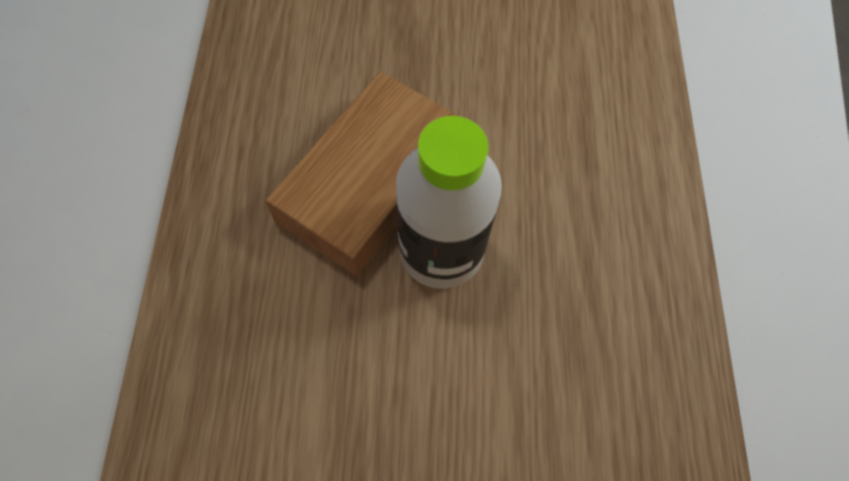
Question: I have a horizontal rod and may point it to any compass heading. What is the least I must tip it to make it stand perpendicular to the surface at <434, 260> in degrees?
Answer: 0

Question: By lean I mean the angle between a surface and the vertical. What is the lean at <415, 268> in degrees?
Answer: 0

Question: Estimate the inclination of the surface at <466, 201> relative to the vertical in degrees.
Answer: 29

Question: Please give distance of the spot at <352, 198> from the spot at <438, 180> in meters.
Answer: 0.094

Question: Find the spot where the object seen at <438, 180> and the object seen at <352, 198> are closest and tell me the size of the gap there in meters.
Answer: 0.005

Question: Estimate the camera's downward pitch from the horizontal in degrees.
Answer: 66

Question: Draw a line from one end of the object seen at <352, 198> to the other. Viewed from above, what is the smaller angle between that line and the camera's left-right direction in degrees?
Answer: 56

